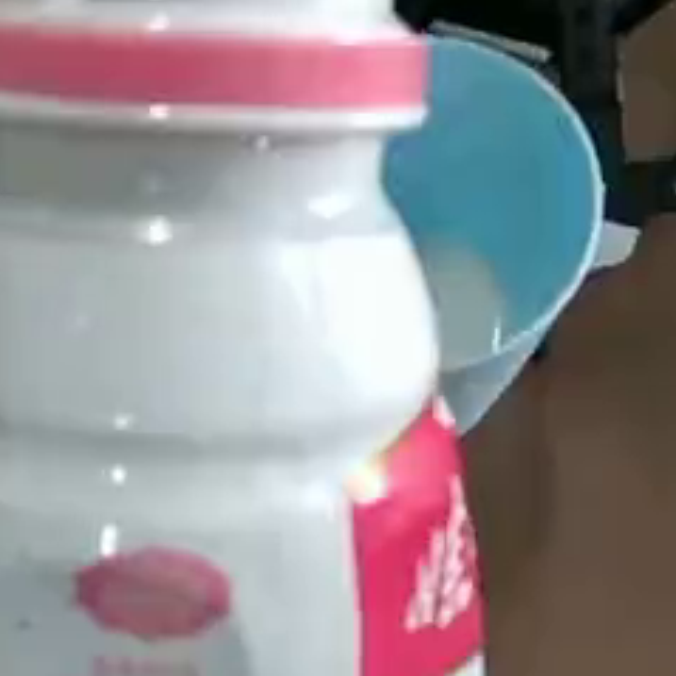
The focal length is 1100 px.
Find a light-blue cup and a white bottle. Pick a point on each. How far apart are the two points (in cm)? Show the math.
Light-blue cup: at (496, 185), depth ≈ 25.0 cm
White bottle: at (173, 649), depth ≈ 7.8 cm
Offset in the image plane ≈ 8.6 cm
Depth offset = 25.0 - 7.8 = 17.2 cm
Total distance = sqrt(offset in the image plane^2 + depth offset^2) = sqrt(8.6^2 + 17.2^2) = 19.2 cm
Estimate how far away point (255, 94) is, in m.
0.074
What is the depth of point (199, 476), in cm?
7.6
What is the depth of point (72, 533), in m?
0.076
